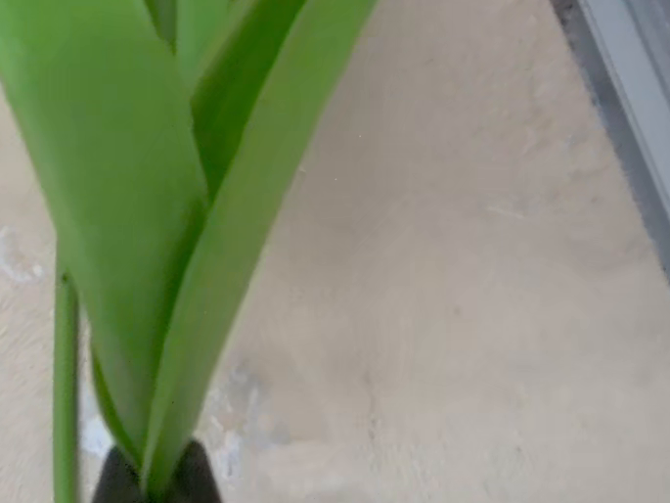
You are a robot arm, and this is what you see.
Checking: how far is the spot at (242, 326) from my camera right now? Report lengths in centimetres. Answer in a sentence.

It's 15.4 cm away.

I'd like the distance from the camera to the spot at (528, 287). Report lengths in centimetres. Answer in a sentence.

The camera is 16.0 cm from the spot at (528, 287).

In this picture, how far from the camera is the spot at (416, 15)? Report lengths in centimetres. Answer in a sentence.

I'd say 15.6 cm.

